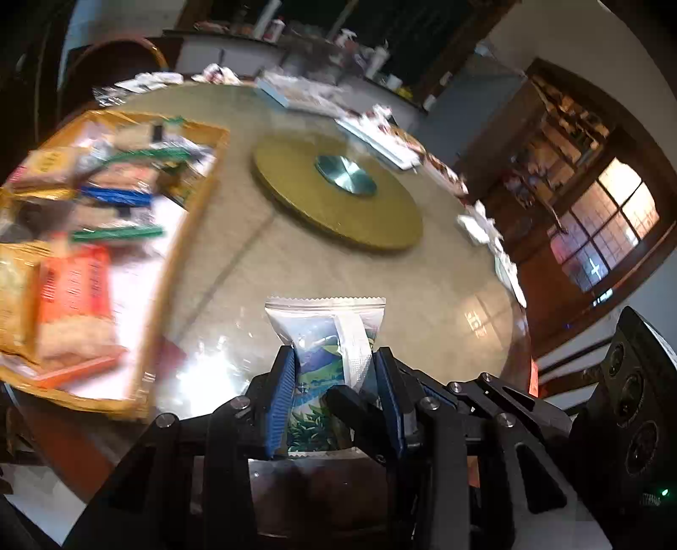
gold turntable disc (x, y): (339, 203)
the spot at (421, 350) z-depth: 30 cm
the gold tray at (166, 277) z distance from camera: 13 cm
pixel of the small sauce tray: not in the image
